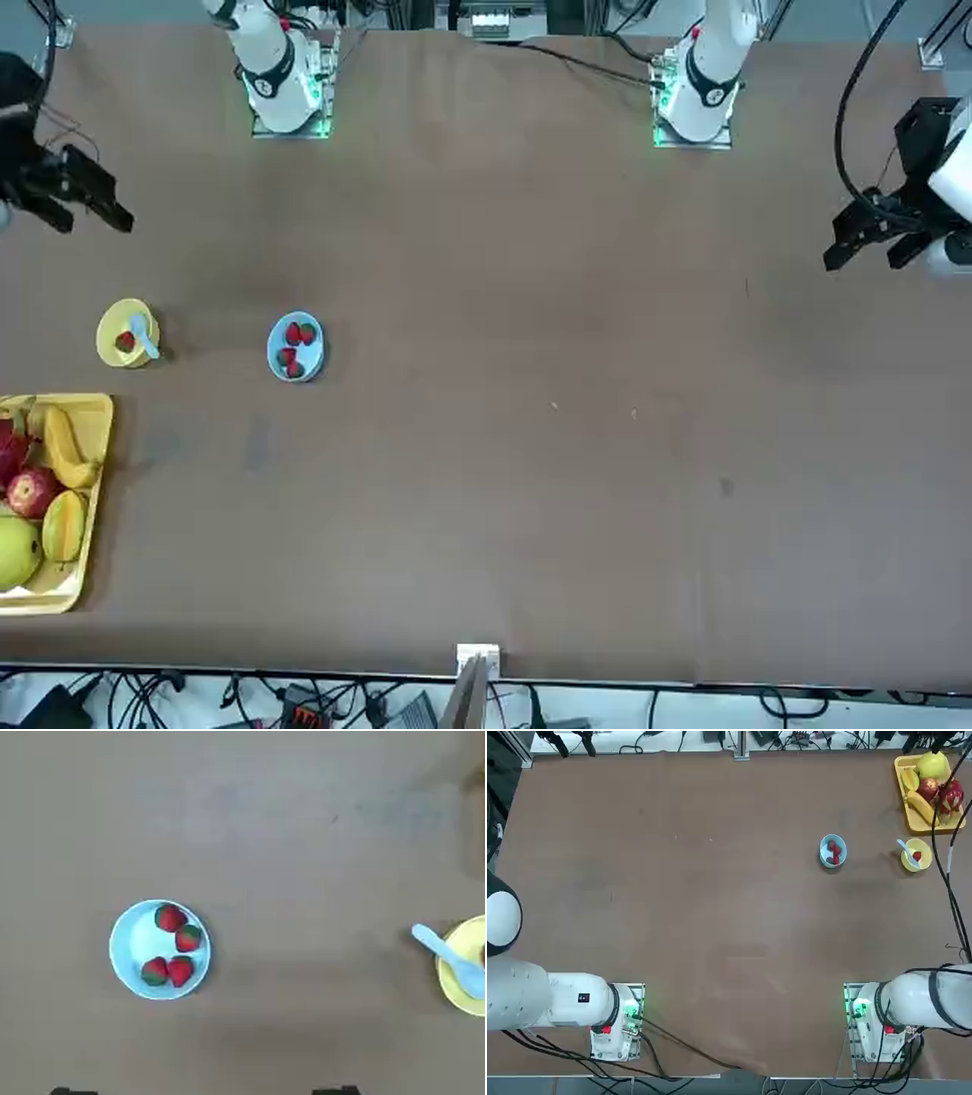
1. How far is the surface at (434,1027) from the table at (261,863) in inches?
11.8in
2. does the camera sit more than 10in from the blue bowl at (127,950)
yep
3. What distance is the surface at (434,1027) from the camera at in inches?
23.9in
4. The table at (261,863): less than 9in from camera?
nope
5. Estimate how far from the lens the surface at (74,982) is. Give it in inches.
24.6in
